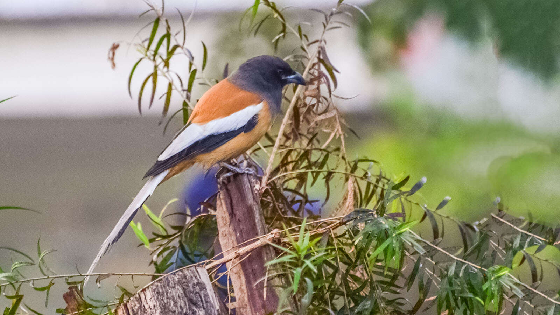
Point (x=501, y=152) appears at a camera distance of 105 centimetres.
Point (x=472, y=145) is more remote from the camera than the perched bird located at (x=217, y=127) by 26 centimetres.
The camera sees point (x=551, y=182) at a depth of 97 centimetres.
The estimated distance from the perched bird located at (x=217, y=127) to point (x=472, y=145) is 50 centimetres.
The 3D distance between point (x=501, y=152) and point (x=551, y=182) comes to 10 centimetres.
